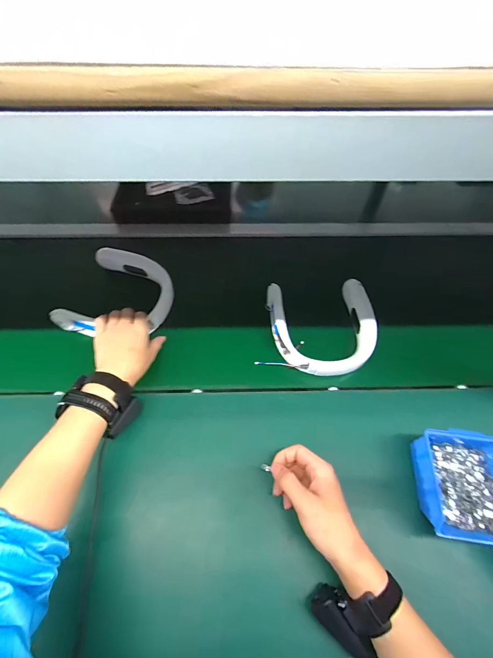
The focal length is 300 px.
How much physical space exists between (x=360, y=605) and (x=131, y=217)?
36.26 inches

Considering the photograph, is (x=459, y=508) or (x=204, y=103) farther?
(x=459, y=508)

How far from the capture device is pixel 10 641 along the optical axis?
239 millimetres

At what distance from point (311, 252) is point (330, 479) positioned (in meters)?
0.607

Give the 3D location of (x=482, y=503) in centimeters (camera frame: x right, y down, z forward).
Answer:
(34.4, 25.5, 43.9)

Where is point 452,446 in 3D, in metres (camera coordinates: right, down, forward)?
(0.334, 0.190, 0.487)

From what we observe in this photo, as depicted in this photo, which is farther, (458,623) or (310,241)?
(310,241)

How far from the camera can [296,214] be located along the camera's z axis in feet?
5.152

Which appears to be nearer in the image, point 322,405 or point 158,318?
point 158,318

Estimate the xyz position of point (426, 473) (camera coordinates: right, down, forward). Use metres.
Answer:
(0.265, 0.213, 0.443)

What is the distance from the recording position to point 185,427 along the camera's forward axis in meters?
0.861

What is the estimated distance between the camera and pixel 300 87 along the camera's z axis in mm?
157

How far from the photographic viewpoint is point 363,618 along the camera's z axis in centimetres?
33.7

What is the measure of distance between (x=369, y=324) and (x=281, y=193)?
120.1 centimetres

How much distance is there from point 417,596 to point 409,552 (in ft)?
0.187

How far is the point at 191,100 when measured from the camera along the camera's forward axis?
161 millimetres

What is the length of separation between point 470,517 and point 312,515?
0.248 meters

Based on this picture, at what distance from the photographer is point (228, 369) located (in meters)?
0.668

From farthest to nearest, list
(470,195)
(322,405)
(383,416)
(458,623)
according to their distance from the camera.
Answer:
(470,195) → (322,405) → (383,416) → (458,623)

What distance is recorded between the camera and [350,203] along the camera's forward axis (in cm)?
136.9

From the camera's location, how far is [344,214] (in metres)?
1.412

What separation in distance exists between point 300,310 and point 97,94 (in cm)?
74.6

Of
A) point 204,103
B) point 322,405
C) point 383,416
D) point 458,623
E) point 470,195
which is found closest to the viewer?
point 204,103
